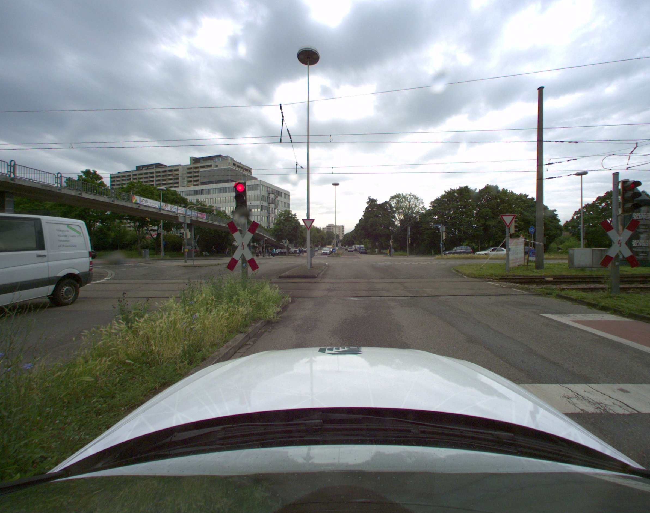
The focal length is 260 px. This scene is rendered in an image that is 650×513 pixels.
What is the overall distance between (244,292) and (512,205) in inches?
2345

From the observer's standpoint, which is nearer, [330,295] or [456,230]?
[330,295]

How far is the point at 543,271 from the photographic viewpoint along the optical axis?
14.8 metres

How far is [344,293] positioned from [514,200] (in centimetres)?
5601

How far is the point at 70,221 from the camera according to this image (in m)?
7.69

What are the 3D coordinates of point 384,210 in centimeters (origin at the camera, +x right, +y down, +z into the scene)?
(1620, -1223, 6940)

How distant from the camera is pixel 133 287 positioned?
10920 millimetres

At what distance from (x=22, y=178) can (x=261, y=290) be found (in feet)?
75.4

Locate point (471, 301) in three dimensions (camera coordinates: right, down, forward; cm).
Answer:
(408, 122, 722)

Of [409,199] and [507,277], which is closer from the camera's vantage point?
[507,277]

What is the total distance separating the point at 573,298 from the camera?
6.95 meters

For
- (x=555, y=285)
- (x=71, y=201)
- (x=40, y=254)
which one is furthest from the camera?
(x=71, y=201)

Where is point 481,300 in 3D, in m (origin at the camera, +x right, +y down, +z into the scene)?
(4.38, 1.21, 7.20)

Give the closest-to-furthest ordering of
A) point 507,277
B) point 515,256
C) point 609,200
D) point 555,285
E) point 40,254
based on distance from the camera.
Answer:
point 40,254, point 555,285, point 507,277, point 515,256, point 609,200

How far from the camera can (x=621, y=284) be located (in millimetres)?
11154

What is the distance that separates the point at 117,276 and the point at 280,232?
36663 millimetres

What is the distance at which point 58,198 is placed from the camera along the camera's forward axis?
21372mm

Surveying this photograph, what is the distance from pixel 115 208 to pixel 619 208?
41.2m

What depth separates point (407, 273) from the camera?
14487 millimetres

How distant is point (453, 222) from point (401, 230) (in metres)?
13.0

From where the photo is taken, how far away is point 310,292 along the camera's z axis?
9154mm

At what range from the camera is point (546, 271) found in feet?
48.2

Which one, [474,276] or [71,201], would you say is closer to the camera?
[474,276]
